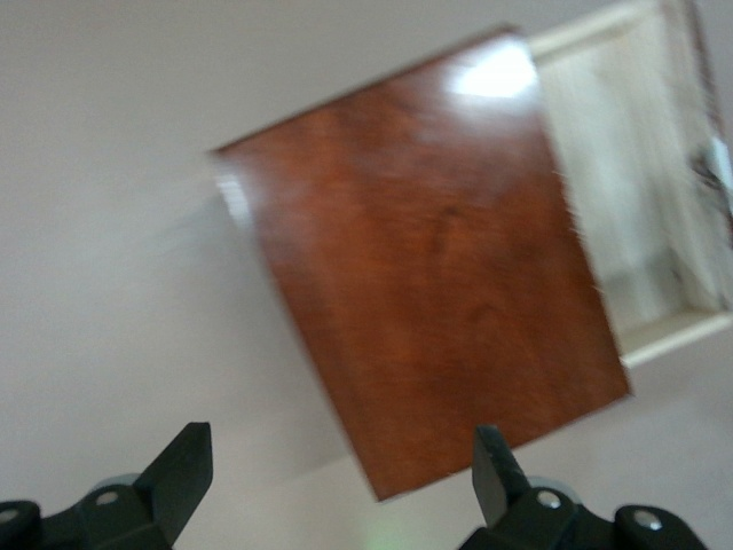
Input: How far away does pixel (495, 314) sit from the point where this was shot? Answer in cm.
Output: 38.3 centimeters
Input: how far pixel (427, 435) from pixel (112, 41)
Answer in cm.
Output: 56.4 centimeters
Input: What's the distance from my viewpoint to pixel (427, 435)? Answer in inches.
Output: 15.8 inches
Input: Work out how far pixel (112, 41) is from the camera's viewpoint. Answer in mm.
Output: 518 millimeters
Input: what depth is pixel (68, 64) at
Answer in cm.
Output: 52.0 centimeters
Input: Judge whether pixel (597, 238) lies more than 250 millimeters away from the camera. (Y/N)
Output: Y
